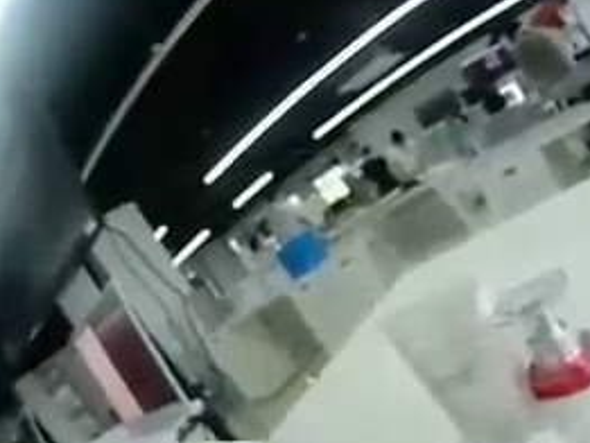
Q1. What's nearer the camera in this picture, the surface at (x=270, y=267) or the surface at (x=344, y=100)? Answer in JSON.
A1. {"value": "surface at (x=270, y=267)"}

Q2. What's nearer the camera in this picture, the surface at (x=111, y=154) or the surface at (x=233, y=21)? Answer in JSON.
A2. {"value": "surface at (x=233, y=21)"}

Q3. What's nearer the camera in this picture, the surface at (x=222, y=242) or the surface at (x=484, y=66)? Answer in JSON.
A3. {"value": "surface at (x=484, y=66)"}

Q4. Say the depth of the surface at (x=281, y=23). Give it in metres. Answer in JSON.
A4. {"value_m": 3.9}

